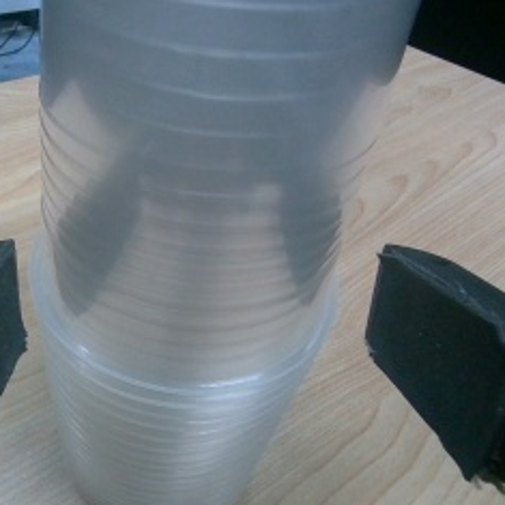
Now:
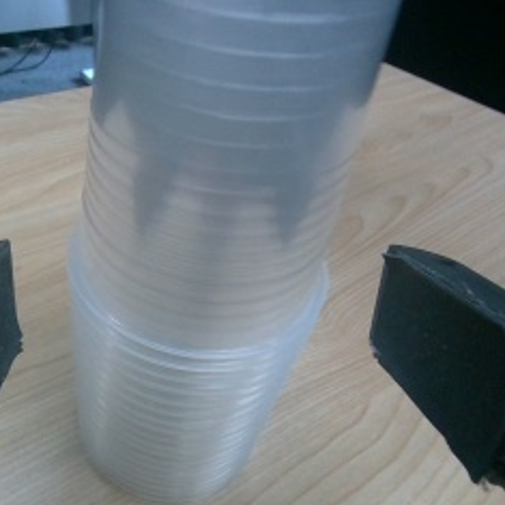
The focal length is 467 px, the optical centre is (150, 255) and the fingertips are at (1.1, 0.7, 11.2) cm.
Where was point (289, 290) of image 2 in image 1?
[295, 308]
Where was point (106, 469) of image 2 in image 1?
[93, 499]
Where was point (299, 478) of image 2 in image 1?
[306, 495]
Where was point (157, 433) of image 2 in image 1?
[146, 468]
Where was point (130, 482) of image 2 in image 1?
out of view
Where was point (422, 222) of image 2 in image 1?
[426, 203]
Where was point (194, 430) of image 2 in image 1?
[187, 465]
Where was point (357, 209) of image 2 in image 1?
[357, 191]
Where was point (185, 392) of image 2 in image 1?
[174, 428]
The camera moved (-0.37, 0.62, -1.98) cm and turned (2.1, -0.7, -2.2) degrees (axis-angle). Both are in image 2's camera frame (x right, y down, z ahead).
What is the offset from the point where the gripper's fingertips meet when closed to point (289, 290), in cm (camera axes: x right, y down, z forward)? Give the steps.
Match in image 1: (295, 308)
Lens distortion: small
Without the rotation = (295, 308) rotated by (-2.1, 0.7, 2.2) degrees = (300, 331)
Disparity in y = 331 - 290 = 41 px
Pixels from centre = 331 - 255 = 76 px
Depth = (focal length * move down - pixels from centre * move ahead) / disparity = (467 * 0.62 - 76 * (-1.98)) / 41 = (289.54 - (-150.48)) / 41 = 440.02 / 41 = 10.7 cm
Right of the camera = (x - centre x) * depth / focal length = (289 - 150) * 10.7 / 467 = 3.2 cm
Down from the camera = (y - centre y) * depth / focal length = (290 - 255) * 10.7 / 467 = 0.8 cm
Offset = (right, down, depth) - fingertips = (3.2, 0.8, 10.7) - (1.1, 0.7, 11.2) = (2.1, 0.1, -0.5) cm
If I closed now, would that point be between the fingertips? maybe
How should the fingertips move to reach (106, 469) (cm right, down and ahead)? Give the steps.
Match in image 1: (93, 499)
Lens distortion: small
Without the rotation = (93, 499) rotated by (-2.1, 0.7, 2.2) degrees = (88, 518)
Disparity in y = 518 - 469 = 49 px
Pixels from centre = 518 - 255 = 263 px
Depth = (focal length * move down - pixels from centre * move ahead) / disparity = (467 * 0.62 - 263 * (-1.98)) / 49 = (289.54 - (-520.74)) / 49 = 810.28 / 49 = 16.5 cm
Right of the camera = (x - centre x) * depth / focal length = (106 - 150) * 16.5 / 467 = -1.6 cm
Down from the camera = (y - centre y) * depth / focal length = (469 - 255) * 16.5 / 467 = 7.6 cm
Offset = (right, down, depth) - fingertips = (-1.6, 7.6, 16.5) - (1.1, 0.7, 11.2) = (-2.7, 6.9, 5.3) cm
If I closed now, would that point be between the fingertips? no
